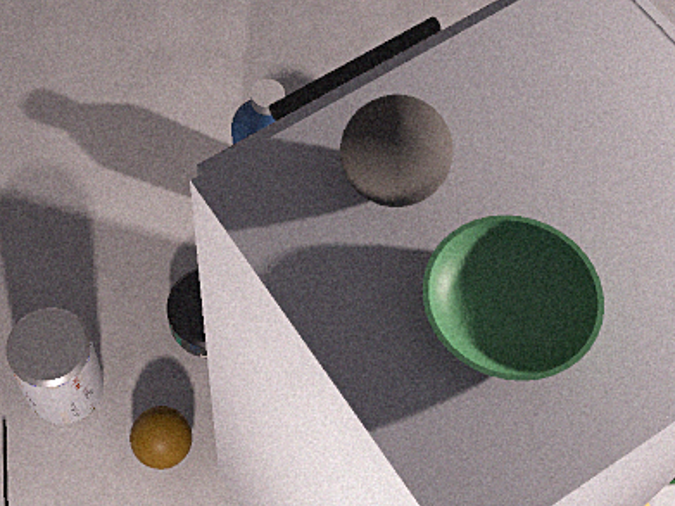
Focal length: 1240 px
What is the distance between the camera and the bowl near 513,297?
A: 1.261 m
B: 2.545 m
C: 0.625 m
=> C
Which has the larger depth value, pixel 78,339 or pixel 235,95?
A: pixel 235,95
B: pixel 78,339
=> A
Which is farther from the spot the photo was taken from, pixel 302,142 or pixel 42,363?
A: pixel 302,142
B: pixel 42,363
=> B
At what distance from the camera does the ball near 161,437 appear?
A: 2.478 m
B: 1.095 m
C: 3.728 m
D: 1.647 m
=> B
Please estimate how far the bowl near 513,297 lies from the ball near 161,437.
A: 0.547 m
B: 1.029 m
=> A
Measure the straight-line distance from pixel 42,363 to the can near 56,365. Use m.
=> 0.012 m
Tell me the distance between the camera and the can near 56,365.
A: 0.589 m
B: 0.182 m
C: 1.060 m
D: 0.327 m
=> C
